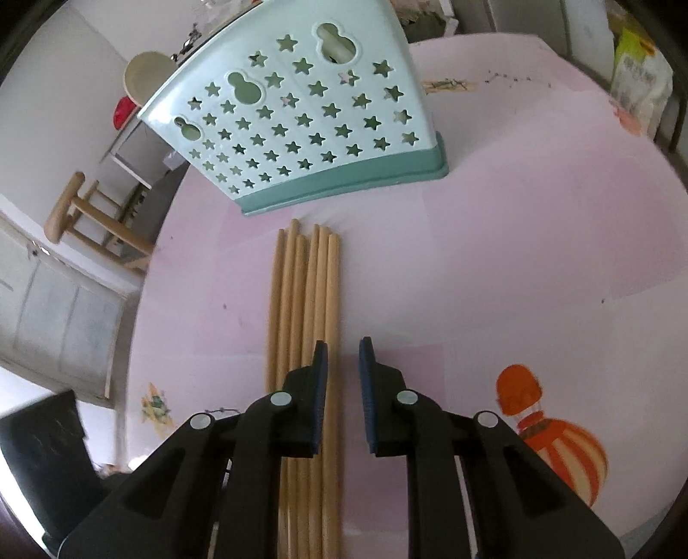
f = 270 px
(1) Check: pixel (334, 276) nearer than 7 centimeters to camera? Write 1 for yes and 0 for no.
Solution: 0
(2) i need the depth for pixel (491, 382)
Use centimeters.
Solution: 9.9 centimeters from the camera.
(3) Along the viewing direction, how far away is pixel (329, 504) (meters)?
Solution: Pixel (329, 504) sits about 0.100 meters away.
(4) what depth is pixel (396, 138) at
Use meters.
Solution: About 0.140 meters from the camera.
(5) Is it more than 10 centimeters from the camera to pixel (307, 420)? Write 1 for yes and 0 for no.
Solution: 0
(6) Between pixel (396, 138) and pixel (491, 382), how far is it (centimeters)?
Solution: About 14.3 centimeters apart.
